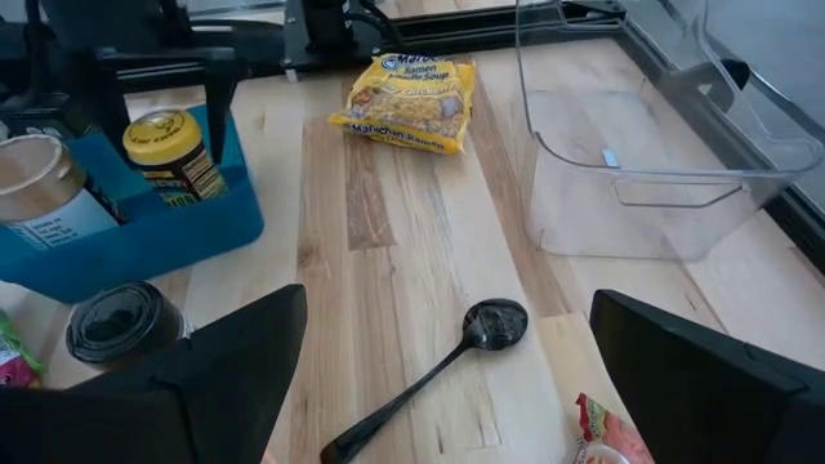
1. In a horizontally flipped copy of this photo, is the black lid @ <124, 324> to the left or right of the black spoon @ <494, 326>?
right
2. Is the gripper's horizontal pixel coordinate larger or smaller than the black spoon @ <494, 326>'s, when x is measured from the left edge of the camera image?
smaller
3. Is the black lid @ <124, 324> lost if only the left half of the frame is kept?
no
4. Which direction should a lid resting on the yellow-lidded jar @ <161, 137> be shifted in the image to cover the yellow noodle packet @ <407, 101> instead, right or left?
right
5. Suppose the image were accidentally flipped top-to-bottom. On which side of centre would the yellow-lidded jar @ <161, 137> then be, left or right?
left
6. Suppose a person claims the yellow-lidded jar @ <161, 137> is farther from the lens than the yellow noodle packet @ <407, 101>. Is that person wrong or right?
wrong
